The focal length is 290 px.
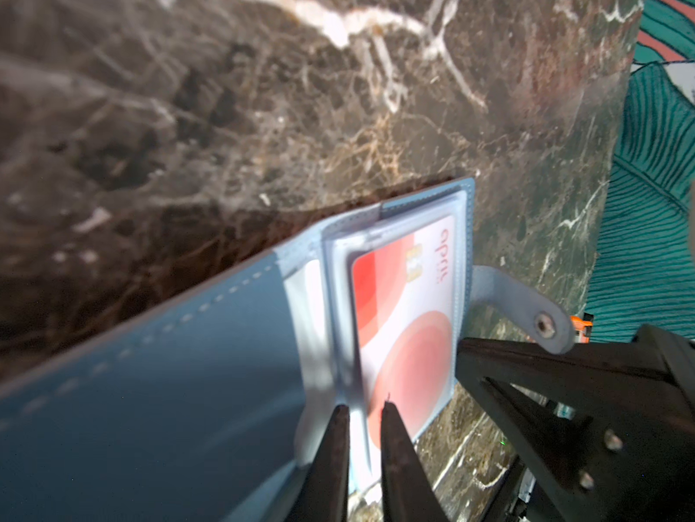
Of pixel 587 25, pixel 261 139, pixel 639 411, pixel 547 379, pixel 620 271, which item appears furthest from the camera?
pixel 620 271

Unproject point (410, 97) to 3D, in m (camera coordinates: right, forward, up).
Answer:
(0.022, 0.098, 0.053)

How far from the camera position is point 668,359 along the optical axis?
113mm

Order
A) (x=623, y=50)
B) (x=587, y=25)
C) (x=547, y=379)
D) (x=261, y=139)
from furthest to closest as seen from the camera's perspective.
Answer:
(x=623, y=50) > (x=587, y=25) > (x=547, y=379) > (x=261, y=139)

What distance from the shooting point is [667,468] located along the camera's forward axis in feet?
0.307

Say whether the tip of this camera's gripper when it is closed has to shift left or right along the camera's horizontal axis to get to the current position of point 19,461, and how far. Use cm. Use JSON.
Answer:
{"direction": "left", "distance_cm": 5.3}

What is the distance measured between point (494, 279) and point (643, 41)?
47.2 cm

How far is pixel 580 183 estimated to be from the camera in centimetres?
27.0

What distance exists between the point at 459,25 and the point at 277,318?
0.119 metres

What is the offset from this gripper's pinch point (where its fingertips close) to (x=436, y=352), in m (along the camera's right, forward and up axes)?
(0.034, 0.028, 0.012)

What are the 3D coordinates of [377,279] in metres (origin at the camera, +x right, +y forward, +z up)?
(0.009, 0.091, -0.005)

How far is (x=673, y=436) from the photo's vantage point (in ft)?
0.296

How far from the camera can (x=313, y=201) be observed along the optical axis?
82 mm

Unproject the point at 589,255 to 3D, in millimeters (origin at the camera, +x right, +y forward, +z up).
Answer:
(322, 370, 6)

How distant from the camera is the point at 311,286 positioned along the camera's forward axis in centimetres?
8.0

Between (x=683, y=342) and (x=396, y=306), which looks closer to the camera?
(x=396, y=306)

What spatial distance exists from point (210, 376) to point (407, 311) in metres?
0.065

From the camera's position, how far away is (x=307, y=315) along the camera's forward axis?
81 mm

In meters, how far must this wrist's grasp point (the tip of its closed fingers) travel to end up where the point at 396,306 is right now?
0.036

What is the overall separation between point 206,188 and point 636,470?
0.161m

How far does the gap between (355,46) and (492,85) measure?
0.084 m

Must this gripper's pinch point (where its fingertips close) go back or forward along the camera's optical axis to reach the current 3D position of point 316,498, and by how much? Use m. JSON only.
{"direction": "back", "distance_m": 0.034}

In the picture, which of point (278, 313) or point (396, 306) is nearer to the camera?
point (278, 313)

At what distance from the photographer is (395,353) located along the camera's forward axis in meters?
0.104

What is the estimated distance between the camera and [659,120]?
363 millimetres

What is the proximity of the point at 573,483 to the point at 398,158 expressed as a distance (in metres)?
0.143

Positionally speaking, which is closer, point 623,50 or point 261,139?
point 261,139
